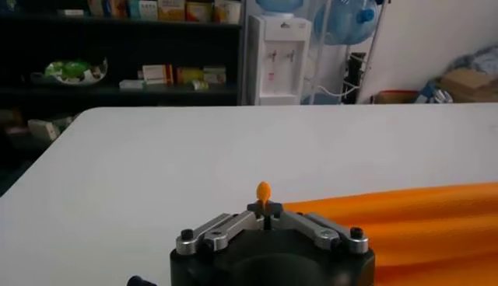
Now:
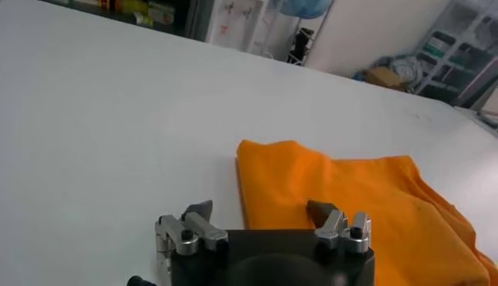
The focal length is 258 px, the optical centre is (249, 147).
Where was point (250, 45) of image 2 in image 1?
[299, 84]
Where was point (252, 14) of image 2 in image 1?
[296, 55]
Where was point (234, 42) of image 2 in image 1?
[283, 85]
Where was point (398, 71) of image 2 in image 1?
[484, 69]
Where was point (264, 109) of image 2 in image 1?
[299, 168]
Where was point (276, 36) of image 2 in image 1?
[326, 68]
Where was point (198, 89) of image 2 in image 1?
[230, 160]
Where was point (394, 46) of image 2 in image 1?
[471, 42]
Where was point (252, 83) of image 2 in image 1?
[287, 139]
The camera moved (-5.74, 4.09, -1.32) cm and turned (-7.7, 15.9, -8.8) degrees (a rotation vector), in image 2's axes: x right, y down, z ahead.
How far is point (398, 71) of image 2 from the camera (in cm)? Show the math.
In image 1: (484, 69)
Lens distortion: small
With the camera's turn undone = (484, 69) rotated by (7.7, -15.9, 8.8) degrees = (393, 75)
Parallax in x = 393 - 398 = -5 px, too small to triangulate
Depth ≈ 227.4 cm
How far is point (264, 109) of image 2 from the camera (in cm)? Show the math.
In image 1: (299, 168)
Lens distortion: small
With the camera's turn undone = (299, 168) rotated by (7.7, -15.9, 8.8) degrees = (226, 135)
Parallax in x = 226 - 264 = -38 px
Pixels from centre = 226 - 249 = -23 px
Depth = (focal length · move right - pixels from centre · move ahead) / parallax = (258 · (-5.74) - (-23) · (-1.32)) / (-38) = (-1480.92 - 30.36) / (-38) = -1511.28 / (-38) = 39.8 cm
